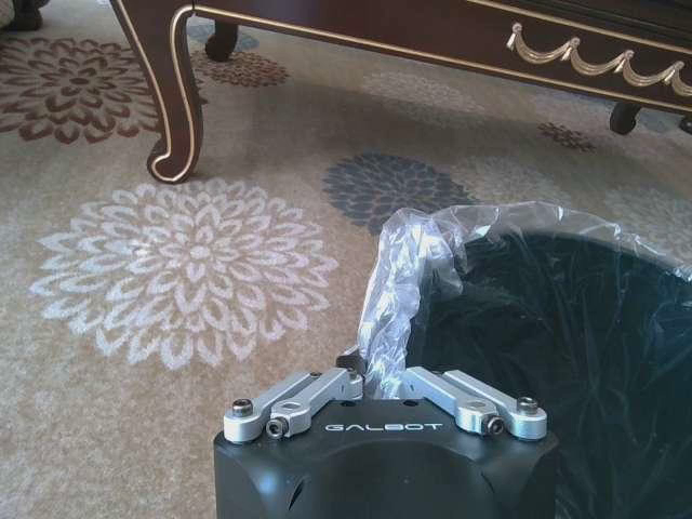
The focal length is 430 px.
The spot at pixel [61, 171] sits 29.9 in from the camera.
Along the optical axis, the spot at pixel [277, 58] is offset behind the spot at pixel [305, 353] by 32.1 in.
The range from the camera to the spot at pixel [201, 125] is 29.9 in.
From where the picture was taken, the spot at pixel [293, 275] is about 27.4 in away.
